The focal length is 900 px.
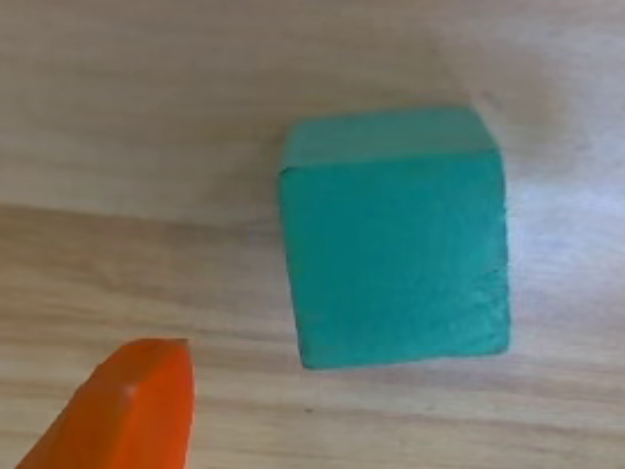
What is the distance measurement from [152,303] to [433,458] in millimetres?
80

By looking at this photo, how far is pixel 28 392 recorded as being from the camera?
222 millimetres

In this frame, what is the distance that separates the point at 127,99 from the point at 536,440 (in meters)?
0.127

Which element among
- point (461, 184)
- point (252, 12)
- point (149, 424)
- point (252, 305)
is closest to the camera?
point (149, 424)

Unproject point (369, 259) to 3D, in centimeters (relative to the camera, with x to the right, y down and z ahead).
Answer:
(1.1, 0.5, 16.3)

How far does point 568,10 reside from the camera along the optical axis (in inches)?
7.37

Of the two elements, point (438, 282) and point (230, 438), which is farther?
point (230, 438)

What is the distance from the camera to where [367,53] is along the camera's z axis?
19.2 cm

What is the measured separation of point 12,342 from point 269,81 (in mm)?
88

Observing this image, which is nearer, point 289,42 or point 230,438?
point 289,42

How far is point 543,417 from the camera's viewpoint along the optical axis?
218 mm

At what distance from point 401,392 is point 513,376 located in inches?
1.09

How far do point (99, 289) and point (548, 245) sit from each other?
0.340ft

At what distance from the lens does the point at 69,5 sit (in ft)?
0.632

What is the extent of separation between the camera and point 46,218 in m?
0.208

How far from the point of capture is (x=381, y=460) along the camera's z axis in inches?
8.84

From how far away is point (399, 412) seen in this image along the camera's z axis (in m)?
0.220

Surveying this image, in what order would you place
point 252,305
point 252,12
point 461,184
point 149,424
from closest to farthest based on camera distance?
point 149,424, point 461,184, point 252,12, point 252,305

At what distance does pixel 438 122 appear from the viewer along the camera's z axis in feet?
0.599

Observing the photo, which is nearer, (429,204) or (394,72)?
(429,204)

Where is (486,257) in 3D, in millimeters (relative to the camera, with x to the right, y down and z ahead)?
(32, 4, 162)

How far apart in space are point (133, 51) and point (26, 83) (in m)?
0.024

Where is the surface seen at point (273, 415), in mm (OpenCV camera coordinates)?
(-9, 45, 222)
